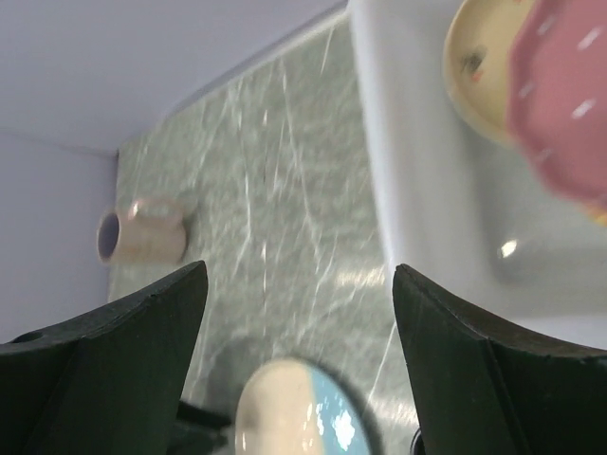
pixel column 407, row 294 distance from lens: 0.124 metres
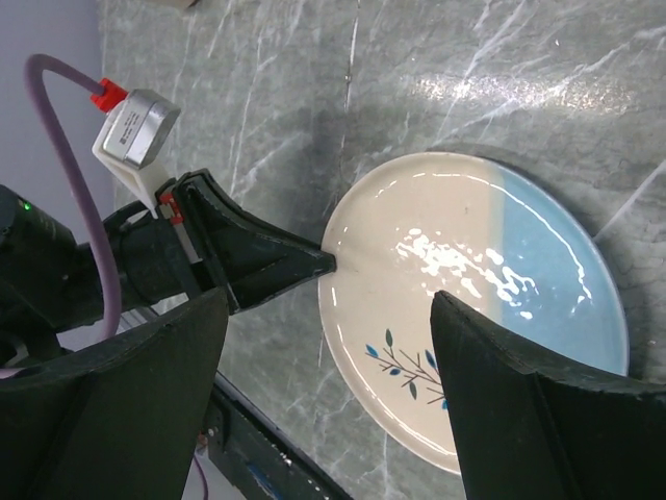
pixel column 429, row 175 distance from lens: 0.252 metres
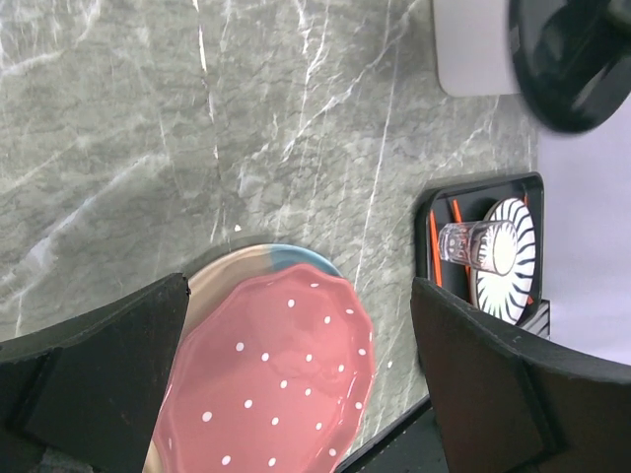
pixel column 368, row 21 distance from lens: 0.357 metres
